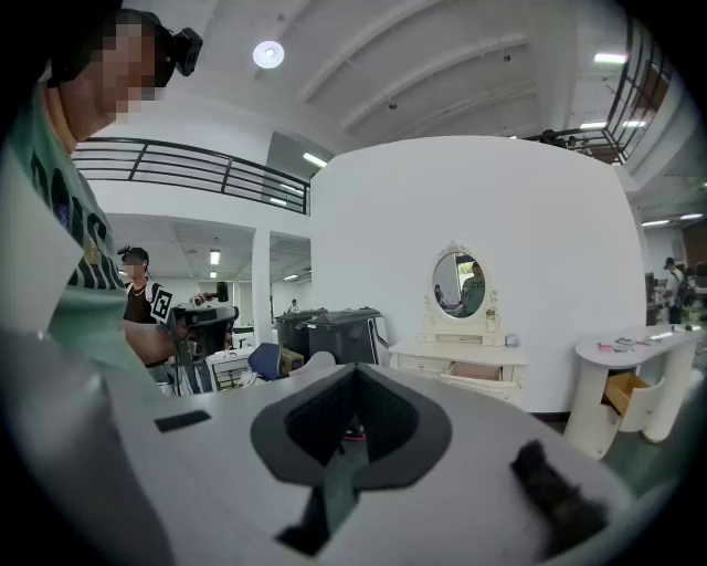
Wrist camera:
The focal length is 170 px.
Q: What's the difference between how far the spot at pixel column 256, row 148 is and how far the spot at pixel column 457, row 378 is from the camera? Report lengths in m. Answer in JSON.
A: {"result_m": 1.80}
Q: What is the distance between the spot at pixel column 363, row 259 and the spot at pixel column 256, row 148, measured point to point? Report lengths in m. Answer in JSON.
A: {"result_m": 3.29}
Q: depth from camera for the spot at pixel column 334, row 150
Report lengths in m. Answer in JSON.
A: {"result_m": 3.62}
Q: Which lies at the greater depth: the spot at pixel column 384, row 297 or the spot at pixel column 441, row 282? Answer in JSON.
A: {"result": "spot at pixel column 384, row 297"}
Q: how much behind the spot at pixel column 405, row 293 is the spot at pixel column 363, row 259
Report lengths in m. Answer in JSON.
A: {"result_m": 0.39}
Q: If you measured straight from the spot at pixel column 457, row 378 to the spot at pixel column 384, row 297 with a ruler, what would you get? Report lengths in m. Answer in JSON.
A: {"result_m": 1.16}
